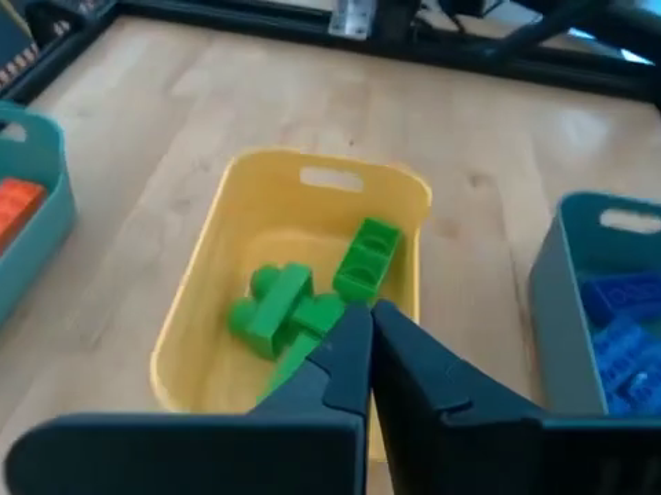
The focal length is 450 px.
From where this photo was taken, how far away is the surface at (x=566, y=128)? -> around 52.9cm
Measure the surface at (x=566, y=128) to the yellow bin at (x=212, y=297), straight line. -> around 46.4cm
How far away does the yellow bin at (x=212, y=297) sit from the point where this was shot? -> around 28.7cm
